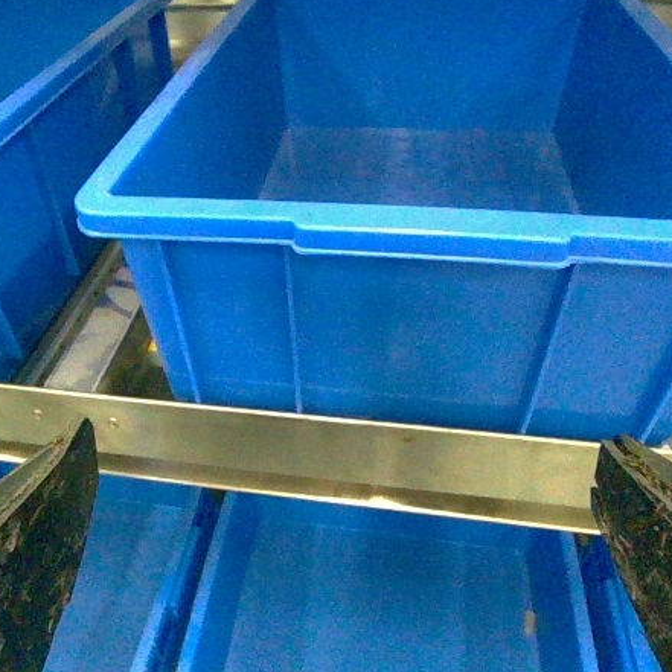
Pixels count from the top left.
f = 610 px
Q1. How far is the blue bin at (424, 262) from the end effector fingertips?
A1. My estimate: 20.7 centimetres.

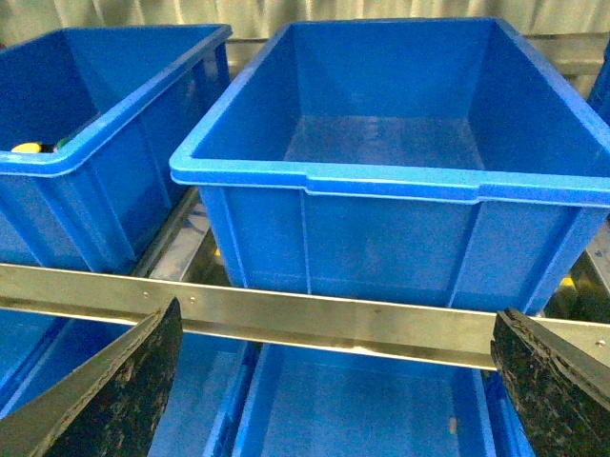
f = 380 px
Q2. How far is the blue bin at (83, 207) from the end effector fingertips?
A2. My estimate: 35.2 centimetres.

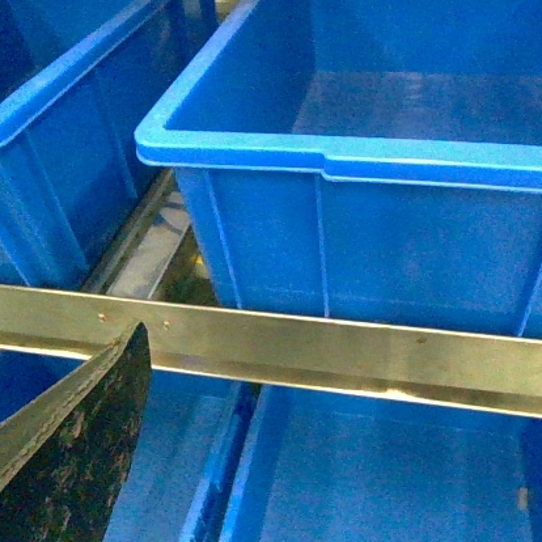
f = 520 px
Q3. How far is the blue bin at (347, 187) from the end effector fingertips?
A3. My estimate: 21.0 centimetres.

